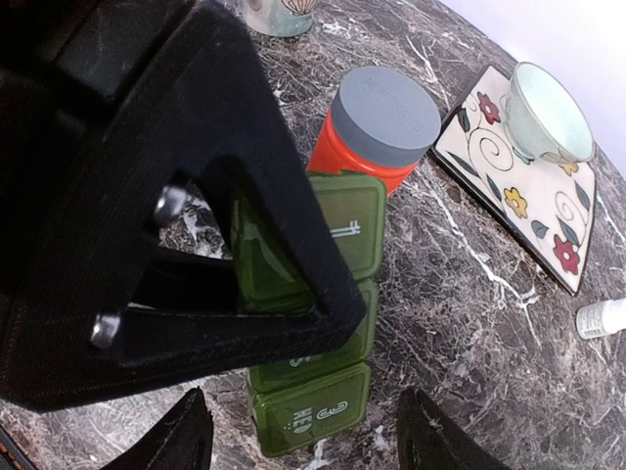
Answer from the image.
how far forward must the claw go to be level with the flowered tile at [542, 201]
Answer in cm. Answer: 21 centimetres
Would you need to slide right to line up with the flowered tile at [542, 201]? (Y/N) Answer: Y
